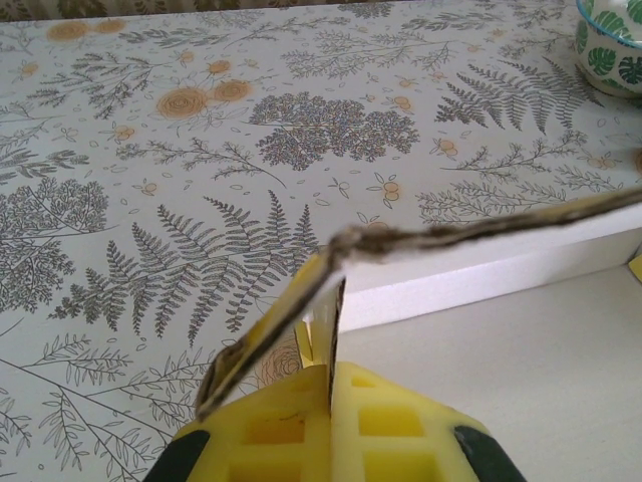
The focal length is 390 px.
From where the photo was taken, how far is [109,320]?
0.21 metres

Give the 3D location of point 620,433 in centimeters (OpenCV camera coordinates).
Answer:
(13.7, 8.8, 17.9)

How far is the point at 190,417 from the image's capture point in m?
0.18

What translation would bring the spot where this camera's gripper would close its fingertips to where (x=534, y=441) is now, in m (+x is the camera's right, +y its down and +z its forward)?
(0.094, 0.057, 0.083)

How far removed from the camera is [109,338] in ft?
0.67

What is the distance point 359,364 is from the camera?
197mm

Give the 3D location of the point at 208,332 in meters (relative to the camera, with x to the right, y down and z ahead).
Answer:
(-0.062, 0.048, 0.207)

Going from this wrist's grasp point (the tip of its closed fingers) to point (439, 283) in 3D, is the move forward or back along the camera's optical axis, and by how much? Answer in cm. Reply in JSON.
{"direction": "forward", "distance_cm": 10.2}

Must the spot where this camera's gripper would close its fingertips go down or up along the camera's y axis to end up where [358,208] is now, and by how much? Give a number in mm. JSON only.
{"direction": "up", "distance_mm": 56}

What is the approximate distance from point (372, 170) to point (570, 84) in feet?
0.67

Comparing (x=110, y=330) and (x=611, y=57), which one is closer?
(x=110, y=330)

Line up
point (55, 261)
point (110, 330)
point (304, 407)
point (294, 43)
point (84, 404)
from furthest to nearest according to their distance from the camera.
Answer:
point (294, 43)
point (55, 261)
point (110, 330)
point (84, 404)
point (304, 407)

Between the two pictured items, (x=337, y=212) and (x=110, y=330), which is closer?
(x=110, y=330)

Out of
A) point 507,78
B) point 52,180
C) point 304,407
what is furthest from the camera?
point 507,78

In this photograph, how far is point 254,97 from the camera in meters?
0.32

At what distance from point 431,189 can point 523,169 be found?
7.1 cm

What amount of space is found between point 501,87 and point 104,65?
1.154 feet

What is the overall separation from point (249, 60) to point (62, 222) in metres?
0.21

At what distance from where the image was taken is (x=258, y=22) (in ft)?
1.29

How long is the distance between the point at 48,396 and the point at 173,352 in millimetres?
61

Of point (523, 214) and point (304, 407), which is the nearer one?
point (304, 407)

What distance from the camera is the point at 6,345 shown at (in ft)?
0.67

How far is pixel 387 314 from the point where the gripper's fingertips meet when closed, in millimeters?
114

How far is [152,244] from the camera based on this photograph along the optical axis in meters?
0.24

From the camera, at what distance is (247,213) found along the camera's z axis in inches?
9.97

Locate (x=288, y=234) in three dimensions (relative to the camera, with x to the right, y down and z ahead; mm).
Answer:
(-22, -4, 244)

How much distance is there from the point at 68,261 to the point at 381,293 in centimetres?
18.7
